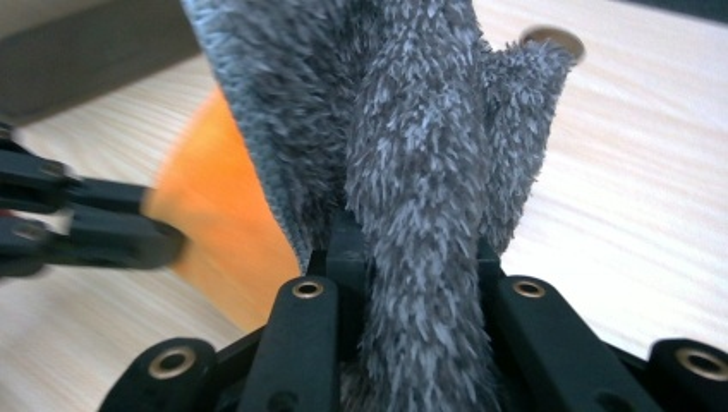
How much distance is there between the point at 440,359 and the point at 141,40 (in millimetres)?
373

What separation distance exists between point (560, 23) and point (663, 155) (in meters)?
0.142

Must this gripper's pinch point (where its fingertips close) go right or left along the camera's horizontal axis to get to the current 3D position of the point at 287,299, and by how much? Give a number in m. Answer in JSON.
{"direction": "left", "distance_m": 0.023}

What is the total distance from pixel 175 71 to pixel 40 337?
8.23 inches

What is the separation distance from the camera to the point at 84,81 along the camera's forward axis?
0.296 meters

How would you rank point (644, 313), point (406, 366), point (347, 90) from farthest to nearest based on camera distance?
point (644, 313)
point (347, 90)
point (406, 366)

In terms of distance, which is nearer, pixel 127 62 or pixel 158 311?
pixel 158 311

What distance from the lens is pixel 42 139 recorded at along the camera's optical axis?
26.9 centimetres

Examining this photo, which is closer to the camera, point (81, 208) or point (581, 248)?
point (81, 208)

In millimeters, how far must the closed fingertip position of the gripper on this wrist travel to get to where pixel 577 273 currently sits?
151

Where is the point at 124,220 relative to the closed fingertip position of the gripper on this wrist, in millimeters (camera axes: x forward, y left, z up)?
(18, 93, 4)

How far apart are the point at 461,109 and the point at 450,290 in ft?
0.126

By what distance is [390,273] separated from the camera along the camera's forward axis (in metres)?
0.071

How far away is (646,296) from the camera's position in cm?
20.2

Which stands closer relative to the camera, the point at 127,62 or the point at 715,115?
the point at 715,115

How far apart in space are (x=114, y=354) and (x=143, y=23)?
28.9 cm

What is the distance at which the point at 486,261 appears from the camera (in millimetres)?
80

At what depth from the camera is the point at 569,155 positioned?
9.74 inches

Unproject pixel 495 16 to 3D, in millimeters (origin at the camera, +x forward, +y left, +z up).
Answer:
(322, -116, 166)

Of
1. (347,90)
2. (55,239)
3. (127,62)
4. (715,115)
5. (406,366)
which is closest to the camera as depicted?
(406,366)

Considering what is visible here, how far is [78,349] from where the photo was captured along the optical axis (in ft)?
0.643

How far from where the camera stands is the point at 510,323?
65 mm

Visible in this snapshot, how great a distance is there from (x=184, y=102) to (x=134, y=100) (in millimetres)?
41

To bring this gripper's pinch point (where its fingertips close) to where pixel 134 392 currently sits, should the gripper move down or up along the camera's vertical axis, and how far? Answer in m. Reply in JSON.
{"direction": "down", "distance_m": 0.018}

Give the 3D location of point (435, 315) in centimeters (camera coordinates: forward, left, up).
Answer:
(6.5, -1.3, -1.9)

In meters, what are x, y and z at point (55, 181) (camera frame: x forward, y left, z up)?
(0.130, 0.108, 0.009)

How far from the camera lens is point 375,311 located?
0.236 ft
